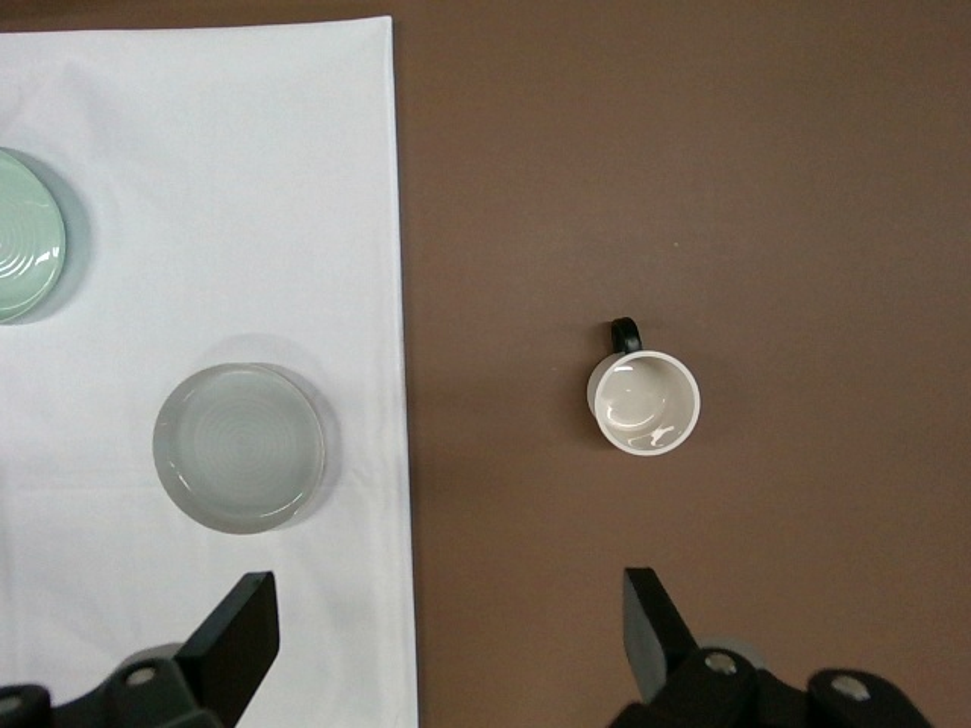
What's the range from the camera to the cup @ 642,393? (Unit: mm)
600 mm
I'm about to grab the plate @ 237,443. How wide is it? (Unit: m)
0.180 m
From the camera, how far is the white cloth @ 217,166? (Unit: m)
0.606 m
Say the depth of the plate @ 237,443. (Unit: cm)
62.4 cm
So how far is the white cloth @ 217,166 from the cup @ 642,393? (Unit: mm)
498 mm
